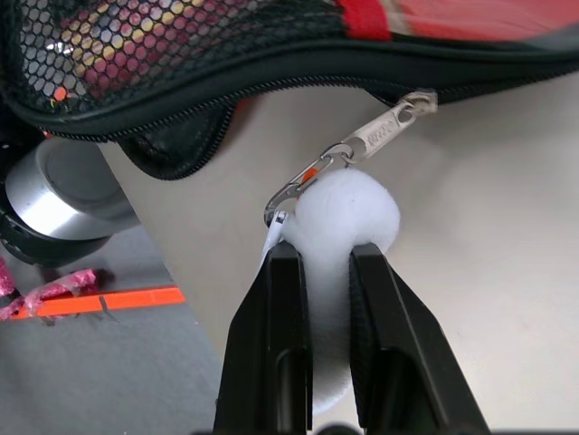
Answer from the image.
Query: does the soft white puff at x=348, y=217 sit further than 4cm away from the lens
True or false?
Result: True
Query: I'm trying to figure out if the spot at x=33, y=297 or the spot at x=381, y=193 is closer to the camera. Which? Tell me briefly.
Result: The spot at x=381, y=193, it seems.
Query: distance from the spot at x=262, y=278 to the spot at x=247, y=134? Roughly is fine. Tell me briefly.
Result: roughly 12cm
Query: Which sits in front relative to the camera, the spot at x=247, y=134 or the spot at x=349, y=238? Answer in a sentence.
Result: The spot at x=349, y=238 is closest.
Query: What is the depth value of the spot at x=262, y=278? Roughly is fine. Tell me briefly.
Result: Somewhere near 8cm.
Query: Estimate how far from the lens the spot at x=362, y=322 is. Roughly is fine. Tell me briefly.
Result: Depth: 7cm.
